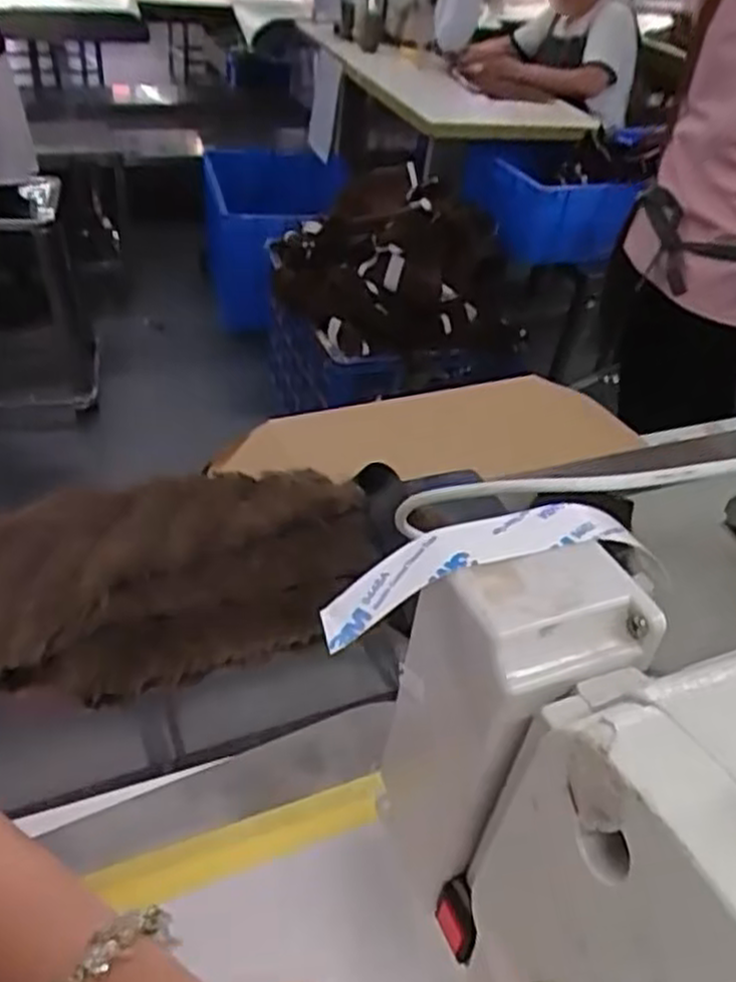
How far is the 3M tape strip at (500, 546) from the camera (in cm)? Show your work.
Edge pixels: (320, 622), (618, 521)
Real span ≈ 8.4 cm
Span in pixels = sqrt((618 - 320)^2 + (622 - 521)^2) = 315 px
Focal length ≈ 780 px
Distance from the camera = focal length * real span / span in pixels = 780 * 8.4 / 315 = 20.8 cm
